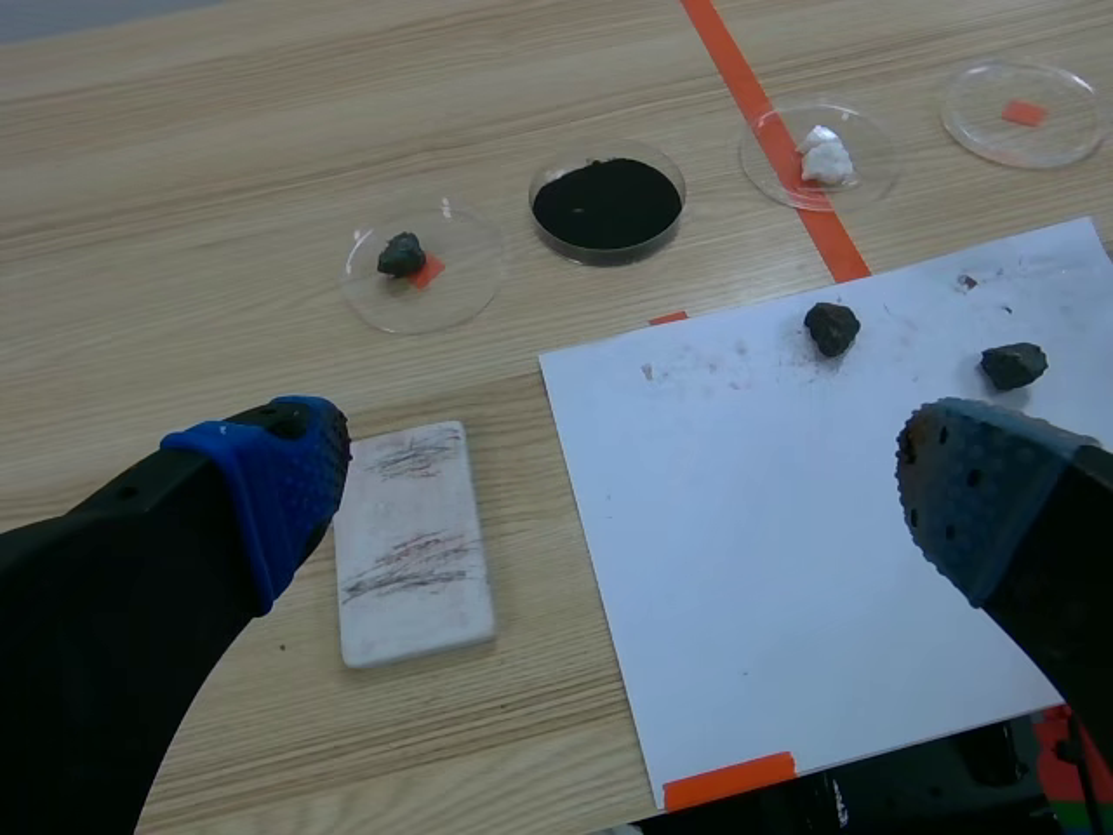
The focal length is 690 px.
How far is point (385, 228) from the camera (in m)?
0.40
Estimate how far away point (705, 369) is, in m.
0.34
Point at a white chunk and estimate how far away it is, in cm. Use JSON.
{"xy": [826, 157], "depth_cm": 38.3}
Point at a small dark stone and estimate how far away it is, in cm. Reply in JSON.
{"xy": [402, 256], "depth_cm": 36.2}
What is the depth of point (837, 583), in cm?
28.4
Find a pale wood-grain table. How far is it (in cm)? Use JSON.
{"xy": [176, 228], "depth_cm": 40.6}
